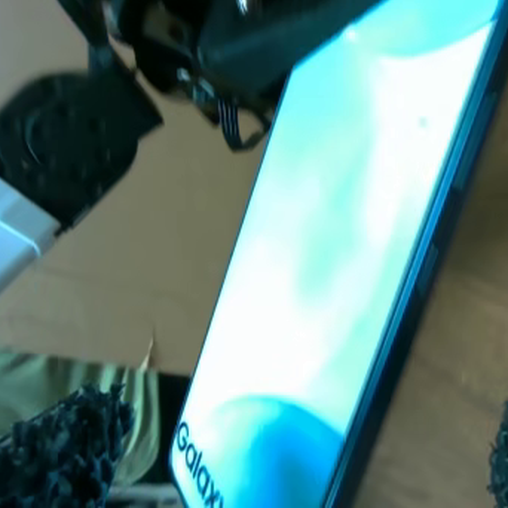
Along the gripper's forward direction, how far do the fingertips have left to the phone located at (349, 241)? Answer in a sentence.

The forward offset of the phone located at (349, 241) from the gripper's fingertips along the approach axis is 2 centimeters.

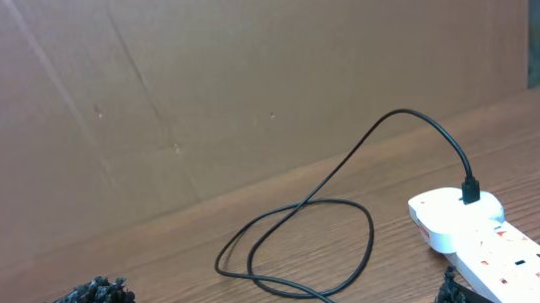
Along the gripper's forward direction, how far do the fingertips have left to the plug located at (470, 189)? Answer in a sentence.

The forward offset of the plug located at (470, 189) from the gripper's fingertips along the approach axis is 19 centimeters.

